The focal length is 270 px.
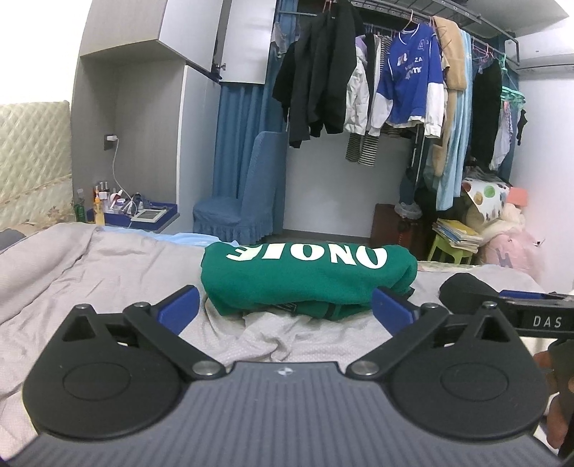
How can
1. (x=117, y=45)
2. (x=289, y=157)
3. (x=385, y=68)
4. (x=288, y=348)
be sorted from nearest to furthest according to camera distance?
(x=288, y=348), (x=117, y=45), (x=385, y=68), (x=289, y=157)

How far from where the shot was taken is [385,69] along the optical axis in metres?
1.455

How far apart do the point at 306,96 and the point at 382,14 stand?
132.6cm

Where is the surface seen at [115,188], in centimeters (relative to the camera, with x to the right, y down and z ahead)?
(-108.5, -23.8, 141.9)

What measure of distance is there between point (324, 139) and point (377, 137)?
1.975 ft

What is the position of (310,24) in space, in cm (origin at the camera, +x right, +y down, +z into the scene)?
(12.0, -113.3, 119.8)

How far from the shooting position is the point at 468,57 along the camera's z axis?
3.969 feet

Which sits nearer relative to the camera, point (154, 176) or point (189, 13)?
point (189, 13)

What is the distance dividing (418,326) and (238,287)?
497 millimetres

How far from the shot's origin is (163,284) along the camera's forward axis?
0.646 m

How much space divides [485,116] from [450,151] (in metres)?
0.434

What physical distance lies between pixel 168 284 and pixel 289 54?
173.7cm

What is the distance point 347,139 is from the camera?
218.8 cm

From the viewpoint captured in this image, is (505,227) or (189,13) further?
(505,227)

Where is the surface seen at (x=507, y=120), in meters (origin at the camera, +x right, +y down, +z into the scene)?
(1.505, -0.726, 1.280)

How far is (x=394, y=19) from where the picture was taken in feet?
5.349

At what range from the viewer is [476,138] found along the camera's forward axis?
145.2 cm

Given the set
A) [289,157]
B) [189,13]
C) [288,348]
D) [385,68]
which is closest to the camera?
[288,348]

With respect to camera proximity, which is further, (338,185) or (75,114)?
(338,185)

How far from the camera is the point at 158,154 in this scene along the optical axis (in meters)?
1.406

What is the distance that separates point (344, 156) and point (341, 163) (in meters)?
0.067

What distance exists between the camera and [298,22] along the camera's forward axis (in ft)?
5.622

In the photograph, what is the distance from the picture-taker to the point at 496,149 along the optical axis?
4.522 ft
